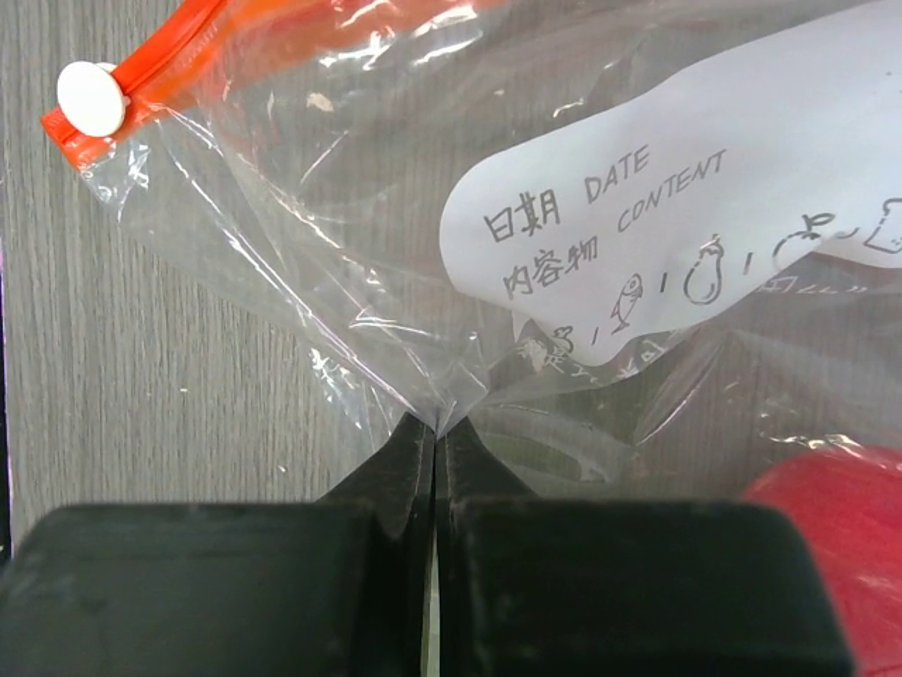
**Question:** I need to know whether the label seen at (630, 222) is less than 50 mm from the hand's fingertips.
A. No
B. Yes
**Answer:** A.

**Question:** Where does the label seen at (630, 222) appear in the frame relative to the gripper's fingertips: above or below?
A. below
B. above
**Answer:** B.

